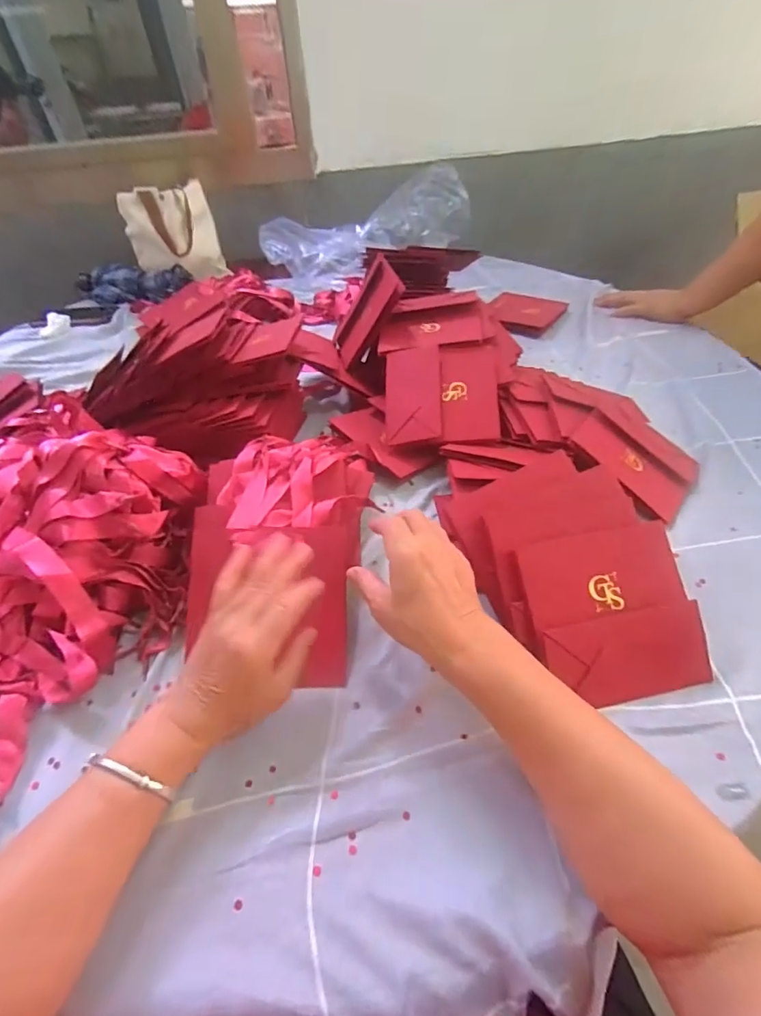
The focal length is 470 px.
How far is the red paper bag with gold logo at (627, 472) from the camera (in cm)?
55.2
